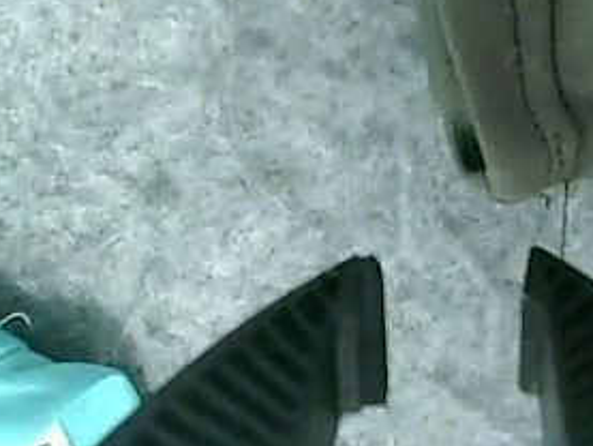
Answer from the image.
In this picture, how far from the camera is the spot at pixel <442, 26> (m)?
0.164 meters
Can you tell if the spot at pixel <326, 33> is more than 0.11 meters away from the camera?
yep
Need the closer of the spot at pixel <285, 13> and the spot at pixel <463, 354> to the camera.
the spot at pixel <285, 13>
distance from camera to the spot at pixel <517, 236> (m)?
0.187 meters
Depth of the spot at pixel <20, 39> from the viewer (m)?
0.179 meters
Please report the distance between the lens and the spot at pixel <502, 258>. Use m.
0.190 meters
